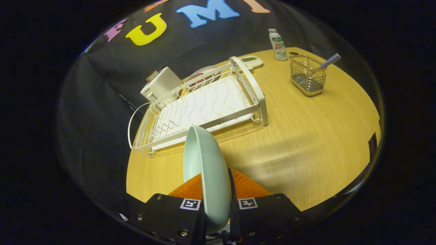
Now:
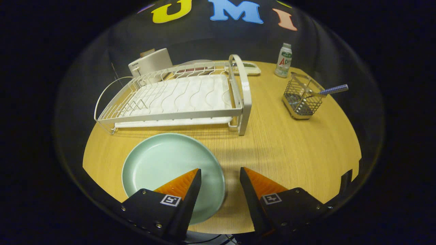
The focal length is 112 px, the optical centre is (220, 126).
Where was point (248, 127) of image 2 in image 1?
[269, 116]
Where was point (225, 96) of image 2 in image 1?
[241, 96]
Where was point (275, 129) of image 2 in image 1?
[294, 111]
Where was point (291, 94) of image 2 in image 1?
[296, 74]
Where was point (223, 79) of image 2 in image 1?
[233, 80]
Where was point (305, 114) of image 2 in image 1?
[316, 89]
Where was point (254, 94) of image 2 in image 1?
[265, 85]
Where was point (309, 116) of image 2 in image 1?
[320, 90]
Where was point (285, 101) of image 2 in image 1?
[294, 82]
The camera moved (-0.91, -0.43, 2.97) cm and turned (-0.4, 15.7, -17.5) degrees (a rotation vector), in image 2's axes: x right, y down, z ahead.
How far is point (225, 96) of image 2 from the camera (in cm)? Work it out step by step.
In image 1: (241, 96)
Lens distortion: too large to triangulate
Estimated depth ≈ 30.2 cm
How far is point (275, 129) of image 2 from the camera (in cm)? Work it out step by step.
In image 1: (294, 111)
Lens distortion: too large to triangulate
Estimated depth ≈ 23.0 cm
